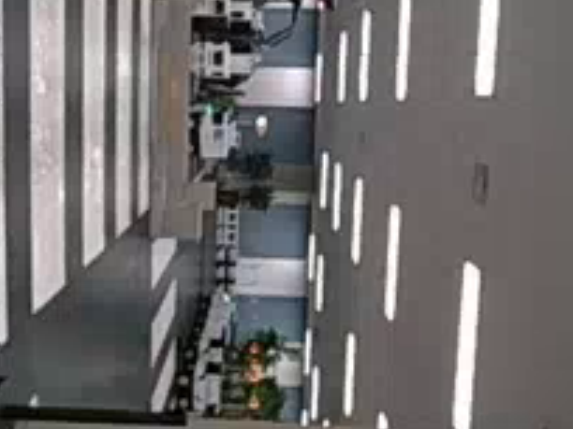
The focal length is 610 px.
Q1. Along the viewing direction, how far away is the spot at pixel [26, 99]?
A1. 9.6 ft

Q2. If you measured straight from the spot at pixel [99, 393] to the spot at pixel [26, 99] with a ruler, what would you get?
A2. 8.6 ft

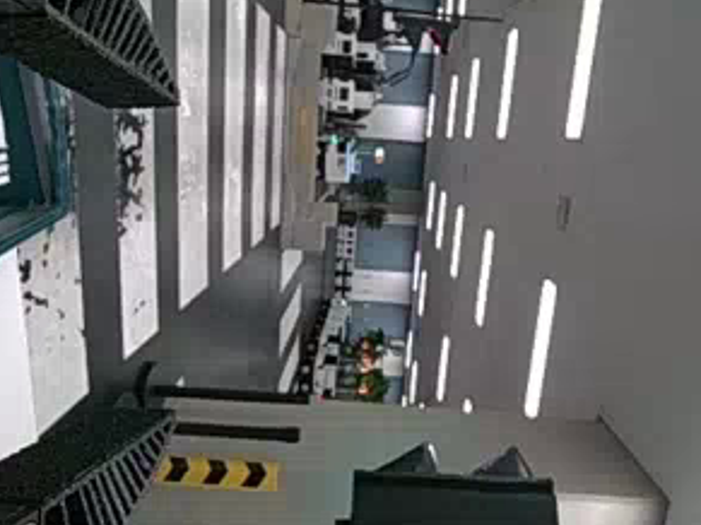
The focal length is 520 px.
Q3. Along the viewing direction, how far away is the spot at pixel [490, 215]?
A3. 21.7 ft

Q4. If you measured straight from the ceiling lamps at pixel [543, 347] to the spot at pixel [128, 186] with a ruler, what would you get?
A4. 11.1 ft

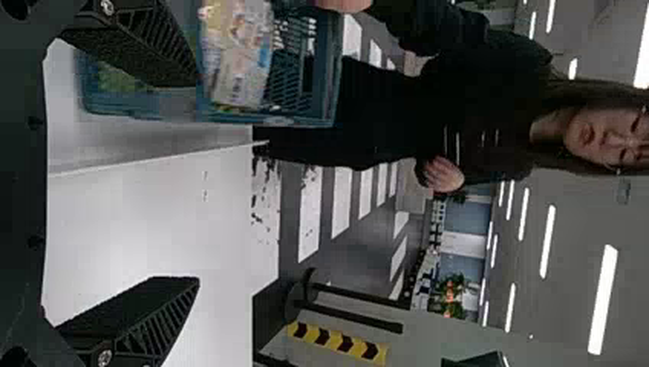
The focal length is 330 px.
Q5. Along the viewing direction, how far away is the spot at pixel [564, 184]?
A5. 16.7 ft

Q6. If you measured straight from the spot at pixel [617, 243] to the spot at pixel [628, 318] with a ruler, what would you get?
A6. 2.4 ft

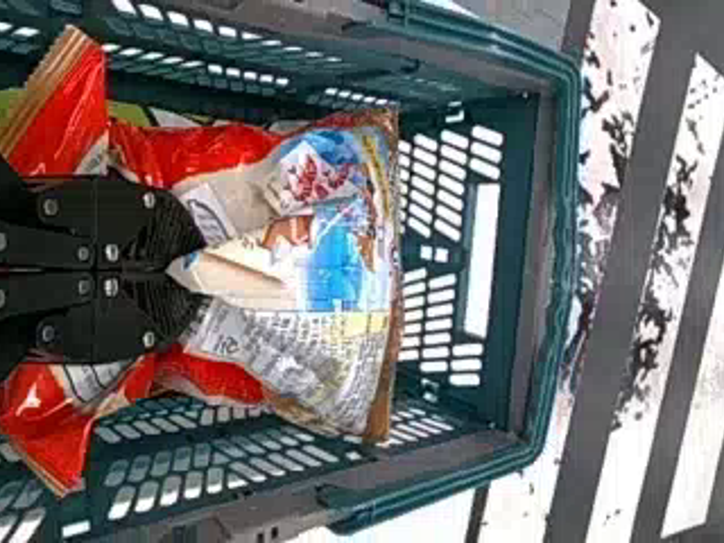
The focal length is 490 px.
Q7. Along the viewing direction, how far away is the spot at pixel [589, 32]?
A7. 5.4 ft

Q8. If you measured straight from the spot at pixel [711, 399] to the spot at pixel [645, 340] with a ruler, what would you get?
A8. 2.9 ft

